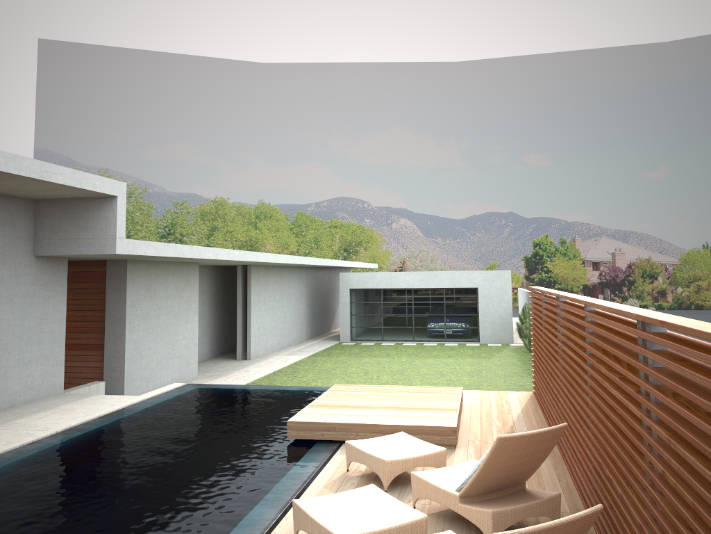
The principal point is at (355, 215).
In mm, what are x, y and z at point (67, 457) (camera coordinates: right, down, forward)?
(-3199, 2685, 6804)

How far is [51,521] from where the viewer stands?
5.01 m

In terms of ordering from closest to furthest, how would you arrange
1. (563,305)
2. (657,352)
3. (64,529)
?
(657,352) < (64,529) < (563,305)

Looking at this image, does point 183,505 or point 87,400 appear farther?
point 87,400

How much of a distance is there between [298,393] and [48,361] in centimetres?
422

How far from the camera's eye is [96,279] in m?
13.0

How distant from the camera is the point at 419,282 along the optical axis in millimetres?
24366

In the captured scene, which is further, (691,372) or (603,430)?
(603,430)

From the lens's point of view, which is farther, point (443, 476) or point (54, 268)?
point (54, 268)

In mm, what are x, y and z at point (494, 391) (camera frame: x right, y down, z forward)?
(2324, 2940, 10242)

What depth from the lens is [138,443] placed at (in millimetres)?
7333

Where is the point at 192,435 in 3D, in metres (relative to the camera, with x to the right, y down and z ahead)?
(-2.04, 2.75, 7.68)

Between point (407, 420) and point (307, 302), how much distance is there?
737 inches

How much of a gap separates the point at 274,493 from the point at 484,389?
911 cm

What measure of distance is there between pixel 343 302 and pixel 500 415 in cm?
1659

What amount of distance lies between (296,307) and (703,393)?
879 inches

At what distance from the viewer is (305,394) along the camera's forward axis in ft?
33.7

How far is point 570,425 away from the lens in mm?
5832

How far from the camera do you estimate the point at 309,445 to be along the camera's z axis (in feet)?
23.5

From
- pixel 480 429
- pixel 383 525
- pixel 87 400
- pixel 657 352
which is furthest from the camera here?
pixel 87 400

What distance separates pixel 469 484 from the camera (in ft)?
14.9

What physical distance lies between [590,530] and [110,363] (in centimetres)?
1041

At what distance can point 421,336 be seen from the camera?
24.3 metres
